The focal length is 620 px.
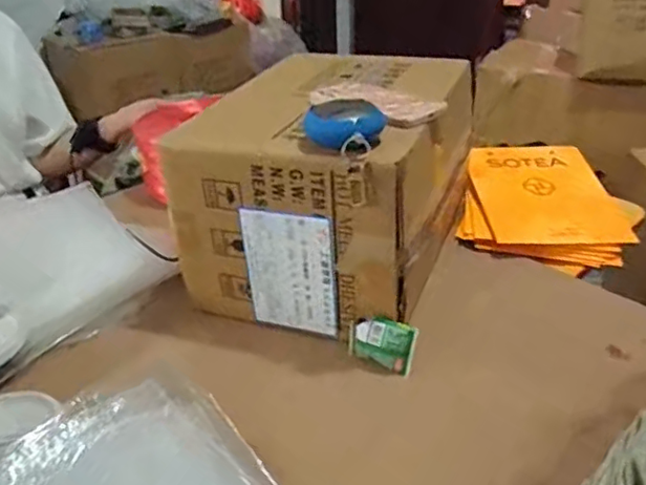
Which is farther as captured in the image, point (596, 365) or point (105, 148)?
point (105, 148)

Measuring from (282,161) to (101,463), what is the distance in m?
0.338

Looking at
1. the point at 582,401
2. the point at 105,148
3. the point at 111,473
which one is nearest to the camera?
the point at 111,473

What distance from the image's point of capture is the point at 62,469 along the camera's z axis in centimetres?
57.6

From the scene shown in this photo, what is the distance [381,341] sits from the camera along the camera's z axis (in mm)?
680

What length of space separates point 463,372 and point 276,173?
300 millimetres

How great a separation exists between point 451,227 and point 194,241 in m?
0.397

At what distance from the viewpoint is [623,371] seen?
66.7 centimetres

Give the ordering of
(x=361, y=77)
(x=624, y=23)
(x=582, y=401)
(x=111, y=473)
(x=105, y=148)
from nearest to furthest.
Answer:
1. (x=111, y=473)
2. (x=582, y=401)
3. (x=361, y=77)
4. (x=105, y=148)
5. (x=624, y=23)

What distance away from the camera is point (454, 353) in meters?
0.715

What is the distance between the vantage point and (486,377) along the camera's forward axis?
2.233 feet

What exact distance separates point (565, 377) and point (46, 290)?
639 millimetres

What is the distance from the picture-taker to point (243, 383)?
0.714 meters

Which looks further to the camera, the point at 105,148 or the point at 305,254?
the point at 105,148

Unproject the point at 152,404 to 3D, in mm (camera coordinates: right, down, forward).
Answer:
(-174, 165, 639)

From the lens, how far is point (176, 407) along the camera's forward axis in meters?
0.637

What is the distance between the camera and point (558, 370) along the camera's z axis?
681 mm

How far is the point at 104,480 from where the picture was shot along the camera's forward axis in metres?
0.569

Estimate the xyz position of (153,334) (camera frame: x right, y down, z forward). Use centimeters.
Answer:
(-21.0, 11.4, 77.6)

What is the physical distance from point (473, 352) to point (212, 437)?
309mm

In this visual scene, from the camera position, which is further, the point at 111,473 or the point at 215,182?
the point at 215,182

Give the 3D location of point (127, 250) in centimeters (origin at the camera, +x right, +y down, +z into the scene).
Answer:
(-26.7, 1.1, 85.7)

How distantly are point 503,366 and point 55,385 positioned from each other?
19.59 inches
